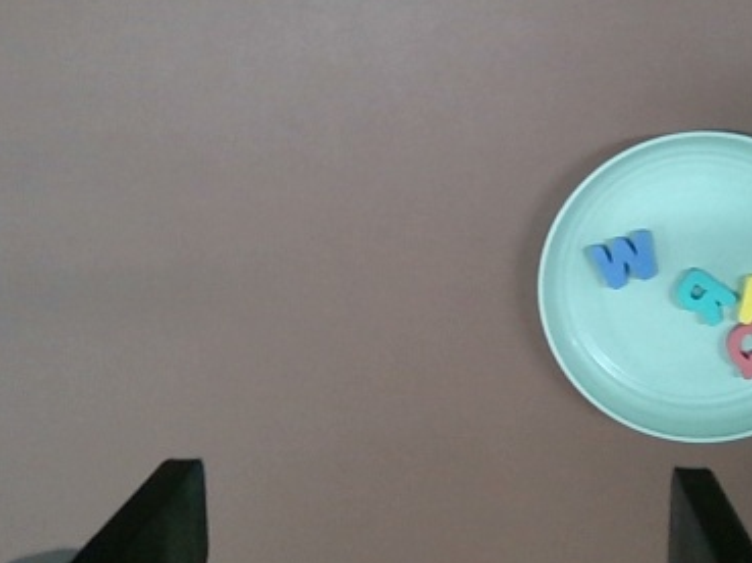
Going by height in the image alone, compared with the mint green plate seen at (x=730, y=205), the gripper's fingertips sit lower.
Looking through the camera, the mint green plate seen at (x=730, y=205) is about 0.496 m away.
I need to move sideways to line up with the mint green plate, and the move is 0.161 m right.
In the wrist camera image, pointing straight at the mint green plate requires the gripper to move up.
